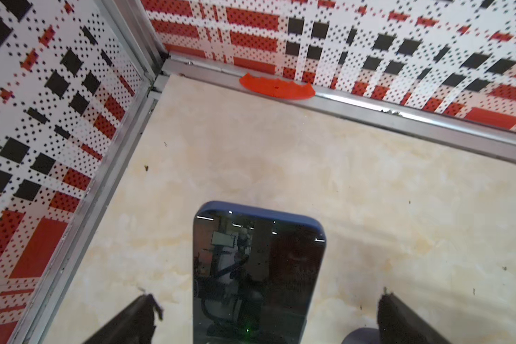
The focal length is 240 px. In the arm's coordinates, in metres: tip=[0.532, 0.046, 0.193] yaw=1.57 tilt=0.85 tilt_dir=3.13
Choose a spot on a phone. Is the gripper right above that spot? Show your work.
Phone: pixel (259, 249)
Where the gripper would land: (262, 300)
Gap right in the picture ≈ -0.002 m
Gap up in the picture ≈ 0.025 m
Picture right, in the arm's axes = (cos(yaw), sin(yaw)) = (cos(1.57), sin(1.57)) = (0.001, 1.000)
Picture up, in the arm's axes = (-sin(yaw), cos(yaw)) = (-1.000, 0.001)
Move = gap right · picture right + gap up · picture up = -0.002 · (0.001, 1.000) + 0.025 · (-1.000, 0.001) = (-0.025, -0.002) m
Goal = tip + move = (0.532, 0.046) + (-0.025, -0.002) = (0.507, 0.044) m
Distance to move = √((-0.025)² + (-0.002)²) = 0.025 m
Lined up (within 0.02 m)? 0.025 ≥ 0.02, so no
